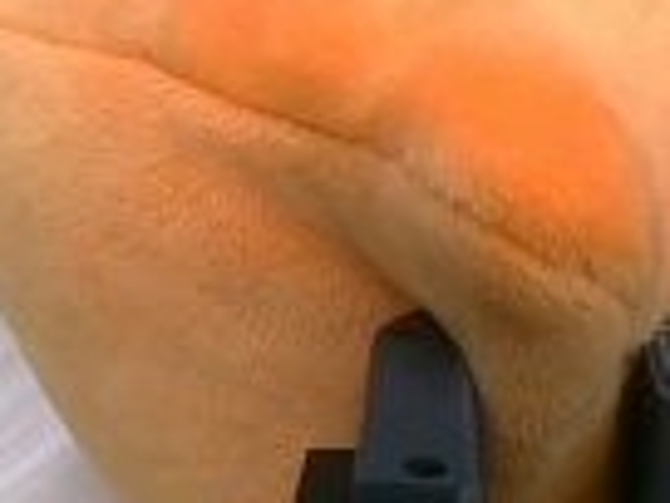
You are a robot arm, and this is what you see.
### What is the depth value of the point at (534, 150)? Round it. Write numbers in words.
Nine centimetres

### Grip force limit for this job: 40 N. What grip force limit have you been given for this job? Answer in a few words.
40 N

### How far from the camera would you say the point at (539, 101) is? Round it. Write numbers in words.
Nine centimetres

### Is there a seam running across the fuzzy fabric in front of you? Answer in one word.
Yes

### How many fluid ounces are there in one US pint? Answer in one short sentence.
There are 16 US fluid ounces in one US pint.

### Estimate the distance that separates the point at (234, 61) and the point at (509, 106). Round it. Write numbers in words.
Three centimetres

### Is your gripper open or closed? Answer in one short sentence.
Your gripper is open, with fuzzy material between its dark jaws.

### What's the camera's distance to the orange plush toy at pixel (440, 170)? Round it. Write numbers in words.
Nine centimetres

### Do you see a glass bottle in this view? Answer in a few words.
No, there isn't one.

